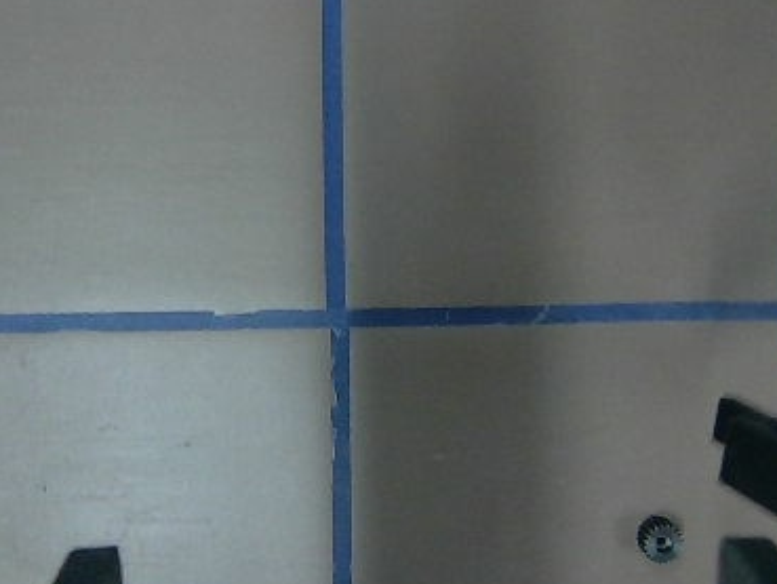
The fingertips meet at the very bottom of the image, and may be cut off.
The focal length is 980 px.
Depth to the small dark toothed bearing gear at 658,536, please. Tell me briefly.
About 51 cm from the camera.
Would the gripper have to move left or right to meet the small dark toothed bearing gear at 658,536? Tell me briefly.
Going by the photo, right.
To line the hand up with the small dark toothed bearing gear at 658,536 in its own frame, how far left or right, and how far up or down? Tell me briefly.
You'd move 15 cm to the right and 15 cm down.
